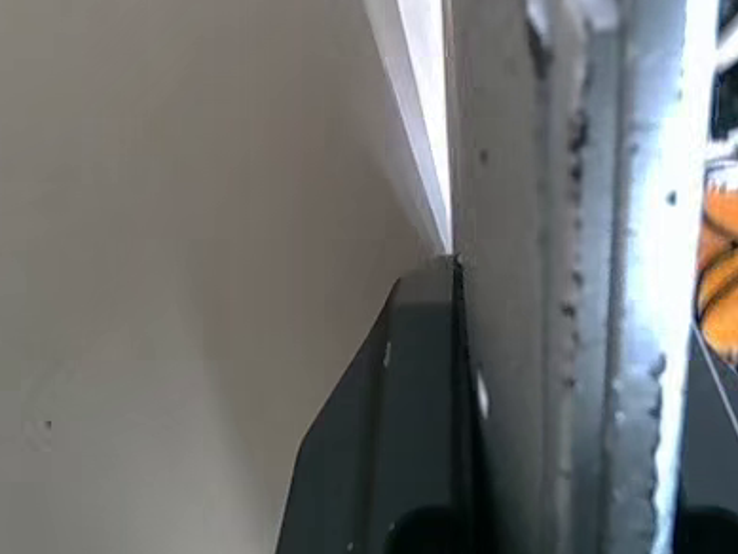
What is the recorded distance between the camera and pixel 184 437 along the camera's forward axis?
110mm

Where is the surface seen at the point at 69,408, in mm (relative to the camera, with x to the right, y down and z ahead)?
(-37, 16, 98)

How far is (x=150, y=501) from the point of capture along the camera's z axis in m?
0.104

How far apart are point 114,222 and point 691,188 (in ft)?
0.266

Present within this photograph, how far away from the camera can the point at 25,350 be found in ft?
0.311

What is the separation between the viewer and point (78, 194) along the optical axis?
0.103 m

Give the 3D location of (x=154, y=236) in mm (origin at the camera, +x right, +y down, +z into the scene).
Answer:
(-31, -6, 112)

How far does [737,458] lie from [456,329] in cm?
2.8

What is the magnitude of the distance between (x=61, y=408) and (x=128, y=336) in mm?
13

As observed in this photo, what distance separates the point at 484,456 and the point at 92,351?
60mm

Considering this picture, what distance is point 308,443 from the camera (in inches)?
2.65

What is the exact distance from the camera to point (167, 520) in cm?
10.6

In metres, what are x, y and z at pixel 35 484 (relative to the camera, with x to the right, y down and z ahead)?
(-0.039, 0.024, 0.093)

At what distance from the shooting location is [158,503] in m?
0.105

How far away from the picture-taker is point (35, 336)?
96 mm

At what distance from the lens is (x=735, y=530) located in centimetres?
5.9
